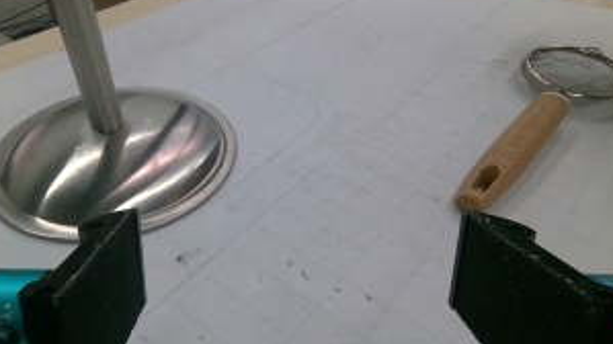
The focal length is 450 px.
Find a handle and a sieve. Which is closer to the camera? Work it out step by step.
Handle: at (505, 158), depth: about 24.3 cm
Sieve: at (575, 76), depth: about 34.5 cm
Compare the depths: 24.3 < 34.5
Closer: handle
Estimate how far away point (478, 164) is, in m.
0.246
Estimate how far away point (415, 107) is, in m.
0.312
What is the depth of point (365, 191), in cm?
25.0
